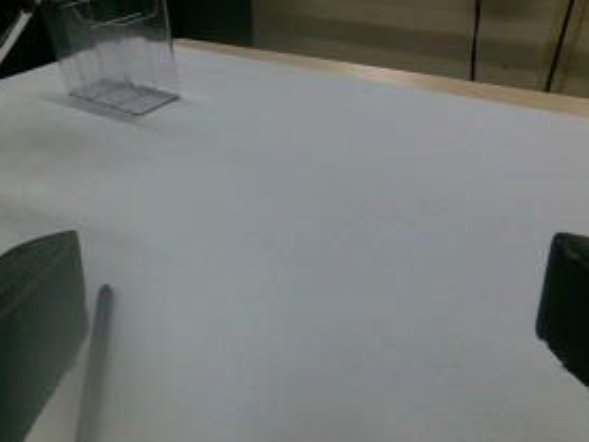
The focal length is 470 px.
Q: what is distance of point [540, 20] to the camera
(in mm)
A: Somewhere near 1299 mm.
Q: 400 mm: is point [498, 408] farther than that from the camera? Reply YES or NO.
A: NO
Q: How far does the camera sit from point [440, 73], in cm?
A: 151.3 cm, roughly.
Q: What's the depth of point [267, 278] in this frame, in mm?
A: Estimated at 247 mm.
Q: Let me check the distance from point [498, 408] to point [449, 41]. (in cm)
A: ~146.4 cm
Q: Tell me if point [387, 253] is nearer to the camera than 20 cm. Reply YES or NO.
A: NO
